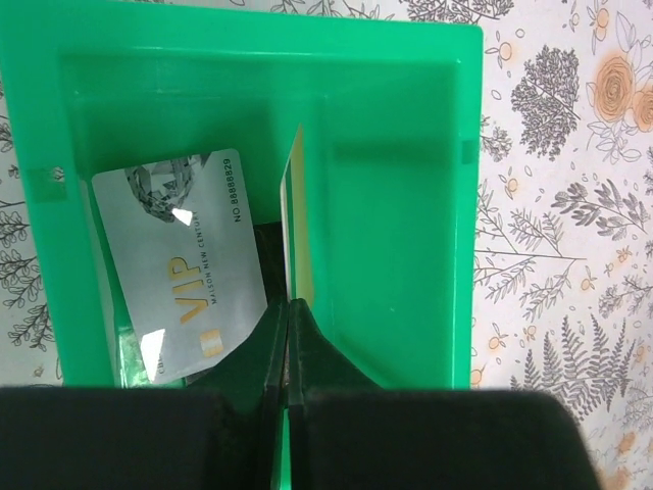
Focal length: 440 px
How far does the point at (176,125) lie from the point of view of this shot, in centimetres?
about 16.4 centimetres

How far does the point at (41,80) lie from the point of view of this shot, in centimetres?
about 8.1 centimetres

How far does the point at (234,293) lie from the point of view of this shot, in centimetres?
about 17.6 centimetres

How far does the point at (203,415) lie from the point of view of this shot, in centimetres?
about 3.1 centimetres

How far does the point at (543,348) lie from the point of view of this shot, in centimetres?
about 30.3 centimetres

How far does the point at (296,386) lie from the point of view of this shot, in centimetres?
about 7.5 centimetres

